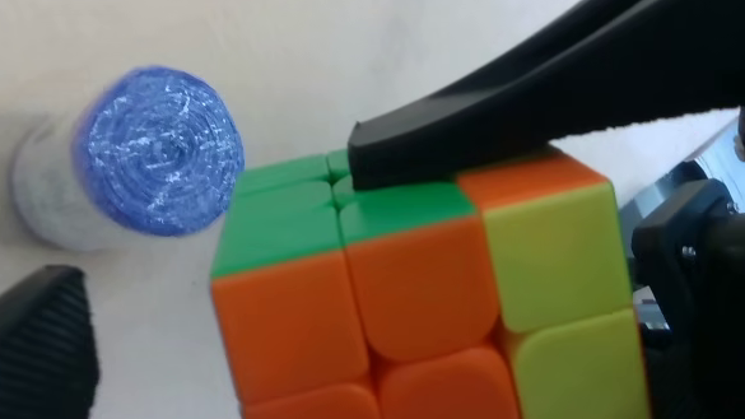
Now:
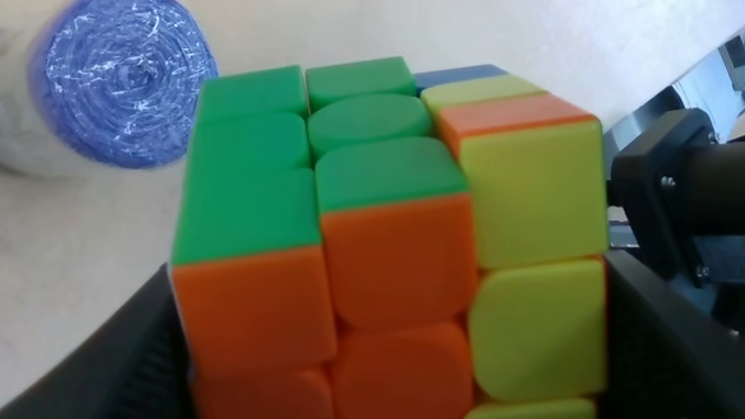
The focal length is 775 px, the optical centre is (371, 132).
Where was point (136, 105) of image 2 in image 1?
[168, 177]
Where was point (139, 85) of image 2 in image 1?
[171, 159]
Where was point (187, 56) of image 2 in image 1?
[215, 132]
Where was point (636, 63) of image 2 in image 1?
[652, 135]
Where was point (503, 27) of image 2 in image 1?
hidden
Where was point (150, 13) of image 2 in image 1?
[182, 93]
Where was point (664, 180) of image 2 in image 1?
[684, 249]
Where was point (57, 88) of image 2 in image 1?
[98, 162]
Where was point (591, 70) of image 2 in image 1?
[607, 143]
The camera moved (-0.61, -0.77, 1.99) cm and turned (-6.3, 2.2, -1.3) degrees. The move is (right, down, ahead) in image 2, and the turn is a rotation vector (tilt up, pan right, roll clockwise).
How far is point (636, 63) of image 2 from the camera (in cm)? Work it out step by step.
In image 1: (652, 135)
Lens distortion: small
Corrected for the turn = (652, 135) rotated by (6.3, -2.2, 1.3) degrees = (621, 56)
Disparity in x = 621 − 636 = -15 px
Pixels from centre = 621 − 371 = 250 px
Depth = (focal length × move right − pixels from centre × move ahead) / disparity = (775 × (-0.61) − 250 × 1.99) / (-15) = (-472.75 − 497.5) / (-15) = -970.25 / (-15) = 64.7 cm
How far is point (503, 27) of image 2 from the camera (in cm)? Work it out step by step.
In image 1: hidden, so can't triangulate
Estimated depth ≈ 55.3 cm
